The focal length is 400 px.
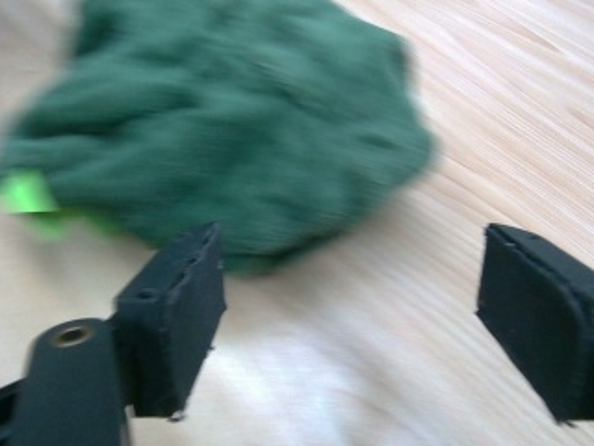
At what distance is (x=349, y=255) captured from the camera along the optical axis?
0.563 feet

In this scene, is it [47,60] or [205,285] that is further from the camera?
[47,60]

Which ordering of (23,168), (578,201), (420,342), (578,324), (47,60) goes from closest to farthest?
(578,324) → (23,168) → (420,342) → (578,201) → (47,60)

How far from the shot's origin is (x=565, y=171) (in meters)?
0.21

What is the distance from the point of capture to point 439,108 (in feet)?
0.75

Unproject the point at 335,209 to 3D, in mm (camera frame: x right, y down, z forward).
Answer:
(12, -4, 124)

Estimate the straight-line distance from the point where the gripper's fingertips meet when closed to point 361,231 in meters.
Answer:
0.07

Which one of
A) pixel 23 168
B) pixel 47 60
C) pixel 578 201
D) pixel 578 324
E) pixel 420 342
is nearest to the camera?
pixel 578 324

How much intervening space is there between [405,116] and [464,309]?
0.08 metres

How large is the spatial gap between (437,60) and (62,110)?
218 millimetres

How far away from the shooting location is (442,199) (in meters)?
0.19

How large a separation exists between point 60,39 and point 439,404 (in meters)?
0.27

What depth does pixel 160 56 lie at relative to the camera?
0.435 feet

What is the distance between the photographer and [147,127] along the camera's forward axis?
123 mm

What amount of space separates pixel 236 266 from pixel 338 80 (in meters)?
0.08

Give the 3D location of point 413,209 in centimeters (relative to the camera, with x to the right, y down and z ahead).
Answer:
(5.5, -0.7, 18.8)

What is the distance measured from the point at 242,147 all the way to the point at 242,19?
0.05 meters

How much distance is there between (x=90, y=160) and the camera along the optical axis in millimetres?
121

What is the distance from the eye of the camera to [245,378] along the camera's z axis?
0.466ft

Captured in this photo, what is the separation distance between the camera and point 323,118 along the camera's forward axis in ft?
0.41

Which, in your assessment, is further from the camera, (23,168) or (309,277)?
(309,277)

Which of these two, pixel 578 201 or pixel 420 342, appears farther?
pixel 578 201

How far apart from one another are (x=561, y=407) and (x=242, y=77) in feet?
0.38

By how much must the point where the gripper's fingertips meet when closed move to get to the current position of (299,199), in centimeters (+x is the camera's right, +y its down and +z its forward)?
(-1.3, -1.3, 1.1)

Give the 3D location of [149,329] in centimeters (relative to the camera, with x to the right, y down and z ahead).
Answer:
(-2.3, 1.7, 6.5)

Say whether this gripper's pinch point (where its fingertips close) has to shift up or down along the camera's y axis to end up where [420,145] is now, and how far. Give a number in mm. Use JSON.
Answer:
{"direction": "up", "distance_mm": 31}

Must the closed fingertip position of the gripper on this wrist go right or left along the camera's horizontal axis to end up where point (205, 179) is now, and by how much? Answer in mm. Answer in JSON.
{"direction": "left", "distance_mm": 43}
